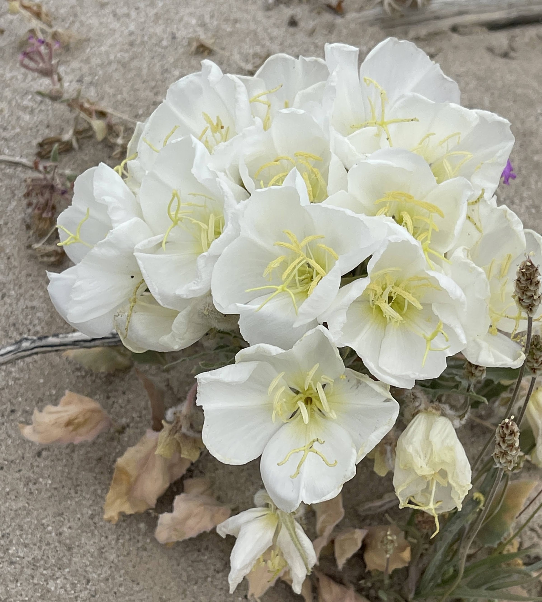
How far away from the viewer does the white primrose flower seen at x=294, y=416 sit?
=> 32.6 centimeters
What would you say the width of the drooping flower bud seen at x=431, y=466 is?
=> 2.7 centimeters
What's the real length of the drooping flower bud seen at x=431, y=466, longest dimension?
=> 4.4 centimeters
